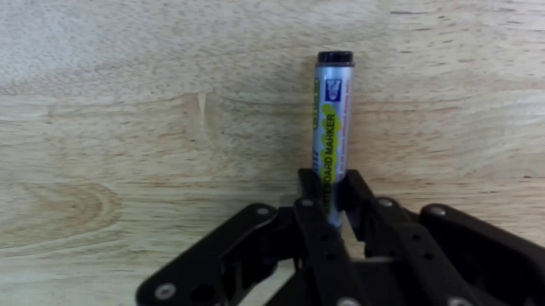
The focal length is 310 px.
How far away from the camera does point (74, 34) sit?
15.9cm

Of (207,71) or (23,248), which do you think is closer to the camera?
(207,71)

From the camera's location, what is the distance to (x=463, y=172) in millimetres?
182

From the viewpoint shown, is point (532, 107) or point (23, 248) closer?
point (532, 107)

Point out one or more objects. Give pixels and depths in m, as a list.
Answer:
- blue emblem (333, 90): 0.142 m
- black end plug (335, 58): 0.138 m
- whiteboard marker (330, 140): 0.150 m

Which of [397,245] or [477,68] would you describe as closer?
[397,245]

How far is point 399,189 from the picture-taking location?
0.607 ft

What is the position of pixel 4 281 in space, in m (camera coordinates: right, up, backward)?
(-0.174, -0.082, -0.202)

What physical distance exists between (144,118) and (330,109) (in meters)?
0.101

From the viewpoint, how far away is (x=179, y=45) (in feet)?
0.529

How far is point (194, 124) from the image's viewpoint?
173 millimetres

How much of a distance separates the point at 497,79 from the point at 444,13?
0.046m

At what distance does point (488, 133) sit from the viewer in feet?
0.575

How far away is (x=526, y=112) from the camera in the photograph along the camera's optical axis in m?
0.172

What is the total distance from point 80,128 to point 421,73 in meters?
0.188

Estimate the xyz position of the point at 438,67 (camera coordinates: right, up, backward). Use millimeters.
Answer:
(86, 46, -165)

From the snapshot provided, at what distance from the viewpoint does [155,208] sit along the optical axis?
0.616 feet

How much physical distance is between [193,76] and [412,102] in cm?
11.9
